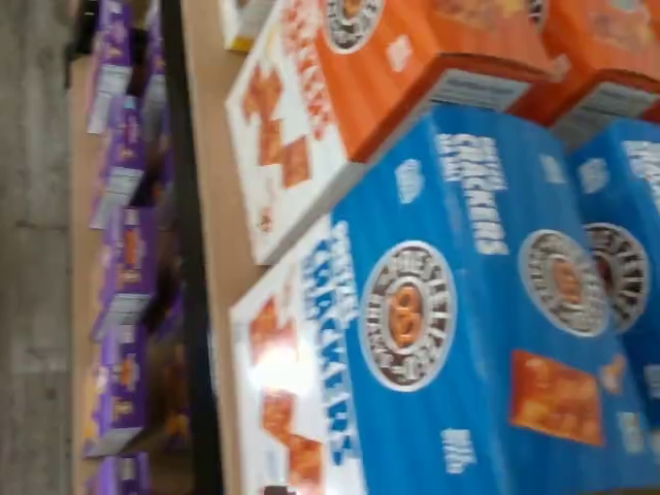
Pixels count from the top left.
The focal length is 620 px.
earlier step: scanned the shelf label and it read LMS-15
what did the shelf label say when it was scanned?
it read LMS-15
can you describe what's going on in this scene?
it's a tilted view of shelves stocked with packaged snacks. blue and orange cracker boxes fill the right side, with a row of purple packages on another shelf at the left and a grayish floor beyond.
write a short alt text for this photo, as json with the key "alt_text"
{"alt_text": "colorful snack boxes lined up on store-like shelves, seen at a tilted angle"}
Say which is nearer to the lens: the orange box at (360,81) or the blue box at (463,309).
Looks like the blue box.
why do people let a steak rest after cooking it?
resting helps the meat hold onto its juices when you cut it.
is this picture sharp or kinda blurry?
it's kinda blurry, with soft edges and hard-to-read small print.
